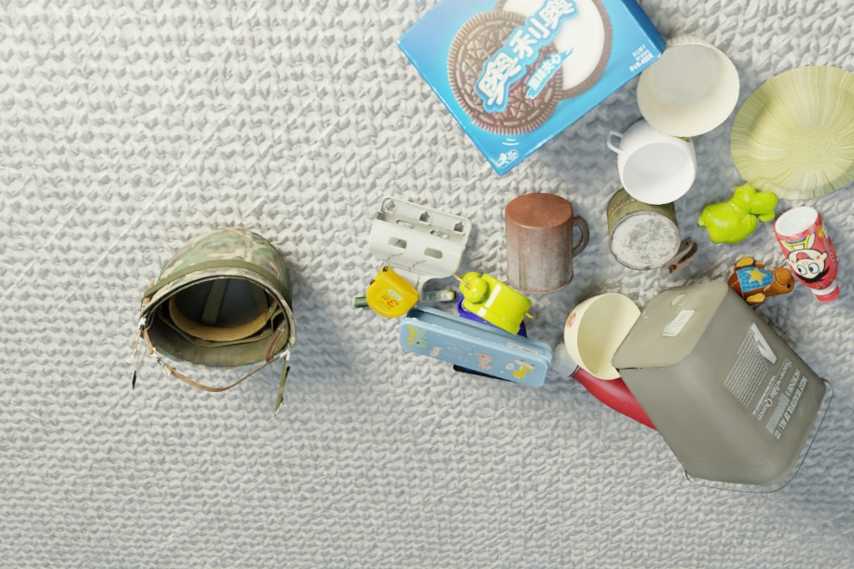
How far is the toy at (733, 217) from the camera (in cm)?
110.3
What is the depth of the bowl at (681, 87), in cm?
98.5
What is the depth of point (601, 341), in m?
1.158
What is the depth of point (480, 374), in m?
1.286
